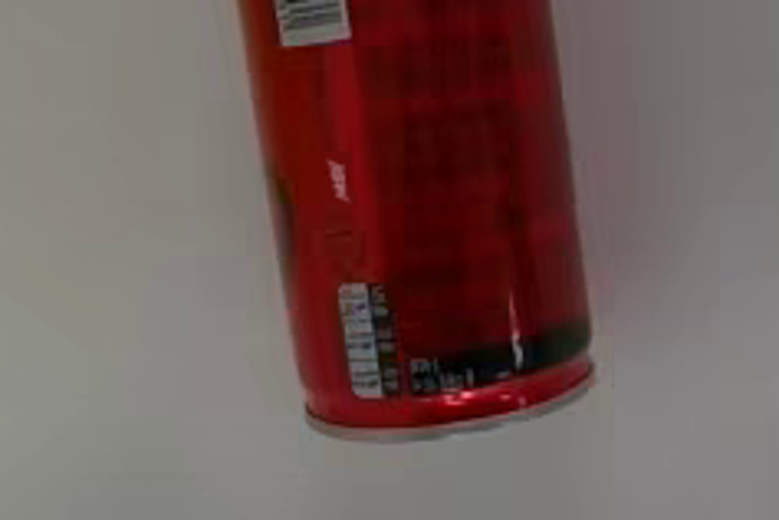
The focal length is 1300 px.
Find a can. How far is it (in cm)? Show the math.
Pixel: (405, 106)
Opposite edges: (255, 116), (561, 73)
Apparent span = √((561 - 255)² + (116 - 73)²) = 309 px
True span ≈ 5.1 cm
Distance from the camera = focal length · true span / apparent span = 1300 · 5.1 / 309 = 21.5 cm
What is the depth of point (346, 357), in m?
0.208
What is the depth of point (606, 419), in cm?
25.0
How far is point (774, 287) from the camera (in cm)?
23.5
